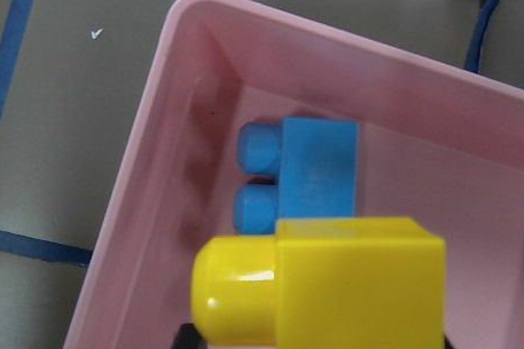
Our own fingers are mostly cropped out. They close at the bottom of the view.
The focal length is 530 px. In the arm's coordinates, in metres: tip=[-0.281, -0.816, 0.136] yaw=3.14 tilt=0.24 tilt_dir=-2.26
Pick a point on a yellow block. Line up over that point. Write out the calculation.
Yellow block: pixel (344, 293)
Where the gripper would land: (313, 343)
Gap right in the picture ~ -0.002 m
Gap up in the picture ~ 0.023 m
Picture right, in the arm's axes = (cos(yaw), sin(yaw)) = (cos(3.14), sin(3.14)) = (-1.000, 0.002)
Picture up, in the arm's axes = (-sin(yaw), cos(yaw)) = (-0.002, -1.000)
Move = gap right * picture right + gap up * picture up = -0.002 * (-1.000, 0.002) + 0.023 * (-0.002, -1.000) = (0.002, -0.023) m
New position = tip + move = (-0.281, -0.816) + (0.002, -0.023) = (-0.279, -0.839) m
Length of the move = sqrt(0.002**2 + (-0.023)**2) = 0.023 m
Lined up before moving (within 0.02 m)? 0.023 >= 0.02, so no
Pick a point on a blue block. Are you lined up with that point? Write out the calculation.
Blue block: pixel (309, 153)
Where the gripper would land: (313, 343)
Gap right in the picture ~ 0.021 m
Gap up in the picture ~ 0.064 m
Picture right, in the arm's axes = (cos(yaw), sin(yaw)) = (cos(3.14), sin(3.14)) = (-1.000, 0.002)
Picture up, in the arm's axes = (-sin(yaw), cos(yaw)) = (-0.002, -1.000)
Move = gap right * picture right + gap up * picture up = 0.021 * (-1.000, 0.002) + 0.064 * (-0.002, -1.000) = (-0.021, -0.064) m
New position = tip + move = (-0.281, -0.816) + (-0.021, -0.064) = (-0.302, -0.880) m
Length of the move = sqrt((-0.021)**2 + (-0.064)**2) = 0.067 m
Lined up (within 0.02 m)? 0.067 >= 0.02, so no
